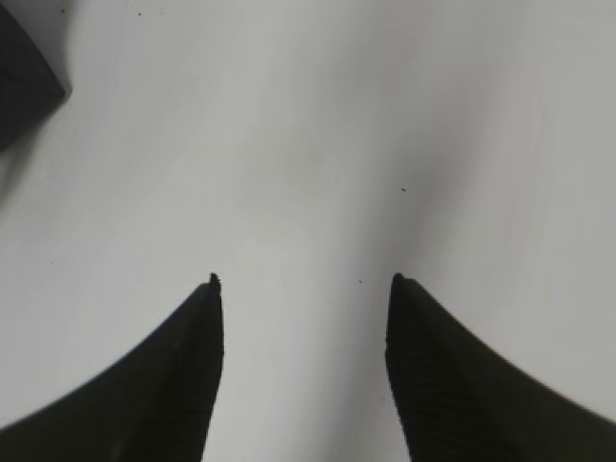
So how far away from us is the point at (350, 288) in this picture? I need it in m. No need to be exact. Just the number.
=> 0.33
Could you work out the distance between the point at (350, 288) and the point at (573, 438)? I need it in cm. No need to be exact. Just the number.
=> 27
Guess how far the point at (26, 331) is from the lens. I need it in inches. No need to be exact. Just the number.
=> 12
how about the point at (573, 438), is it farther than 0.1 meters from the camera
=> No
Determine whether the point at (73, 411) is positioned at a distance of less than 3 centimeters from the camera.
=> No
